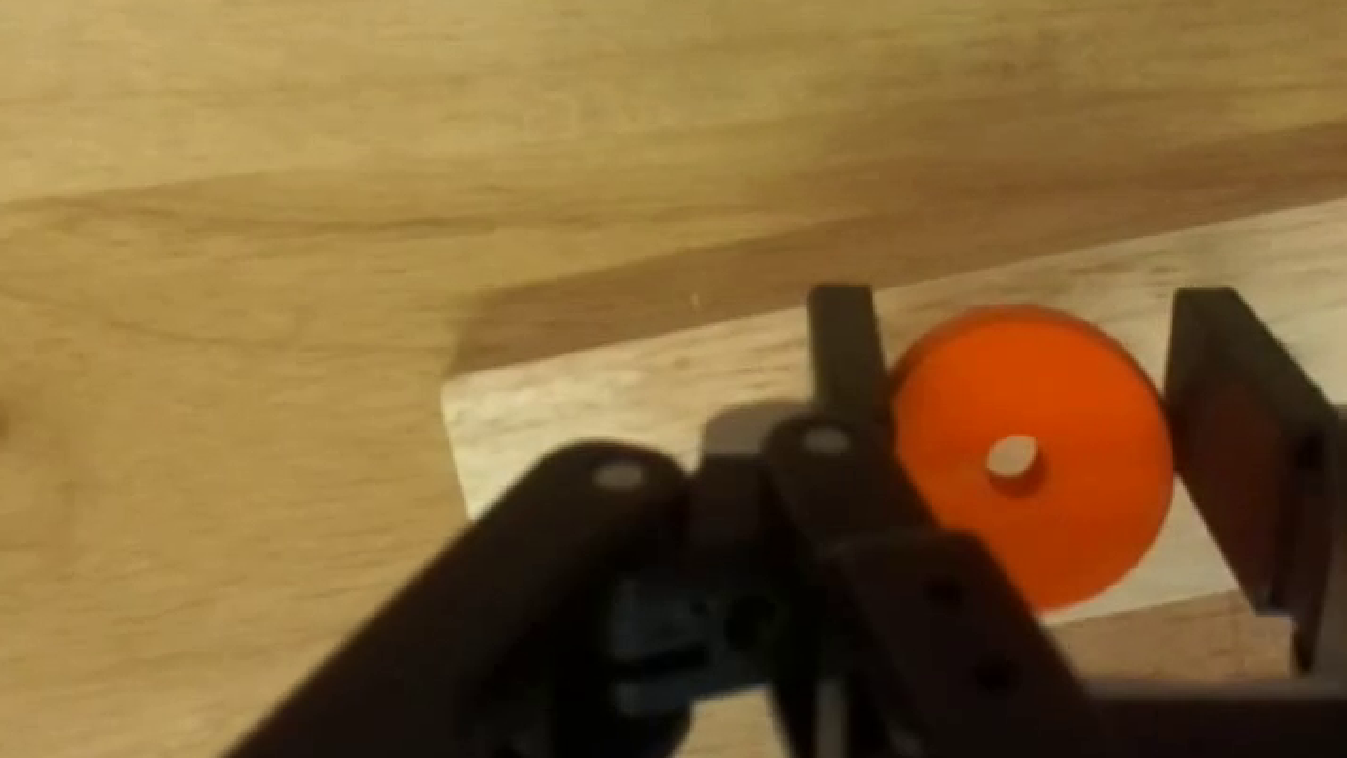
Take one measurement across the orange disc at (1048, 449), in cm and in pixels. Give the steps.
True span ≈ 3.8 cm
Endpoints: (926, 332), (1150, 548)
Apparent span = √((1150 - 926)² + (548 - 332)²) = 311 px
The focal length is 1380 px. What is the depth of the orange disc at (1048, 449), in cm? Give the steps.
Depth = focal length × true span / apparent span = 1380 × 3.8 / 311 = 16.9 cm
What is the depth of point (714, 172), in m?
0.202
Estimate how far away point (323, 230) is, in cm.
20.2
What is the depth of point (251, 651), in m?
0.213
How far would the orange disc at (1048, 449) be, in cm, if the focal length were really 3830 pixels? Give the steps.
Depth = focal length × true span / apparent span = 3830 × 3.8 / 311 = 46.8 cm
